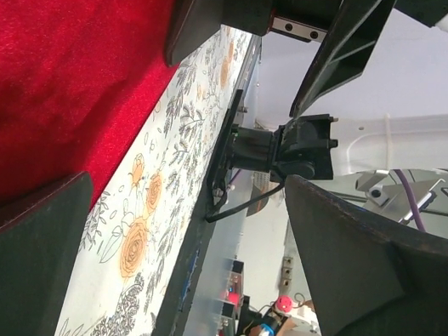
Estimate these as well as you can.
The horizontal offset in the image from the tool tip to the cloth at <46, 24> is 5.1 centimeters left.
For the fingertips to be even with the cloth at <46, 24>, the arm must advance 2.7 centimeters.
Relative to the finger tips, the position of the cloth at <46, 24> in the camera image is higher.
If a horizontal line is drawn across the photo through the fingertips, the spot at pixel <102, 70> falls above it.
